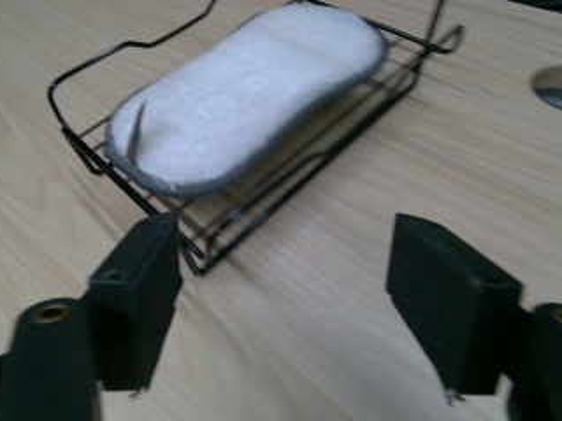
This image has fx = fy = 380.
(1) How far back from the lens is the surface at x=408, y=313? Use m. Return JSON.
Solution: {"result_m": 0.092}
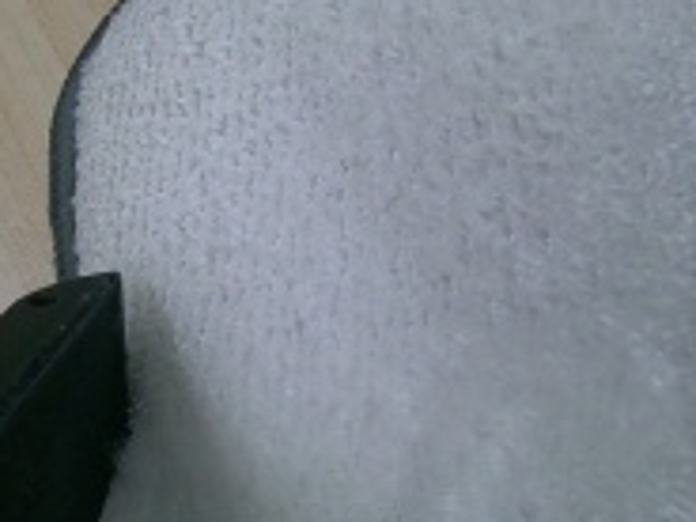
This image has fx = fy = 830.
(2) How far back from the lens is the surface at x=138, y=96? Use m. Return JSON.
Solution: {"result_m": 0.103}
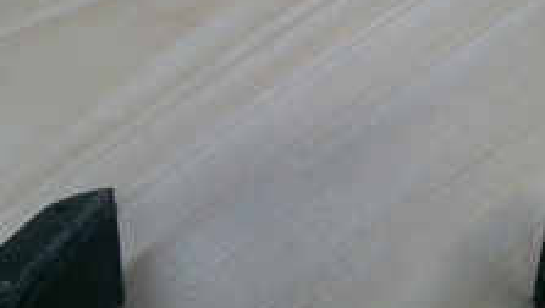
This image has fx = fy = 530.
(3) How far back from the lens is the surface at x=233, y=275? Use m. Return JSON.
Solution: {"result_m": 0.110}
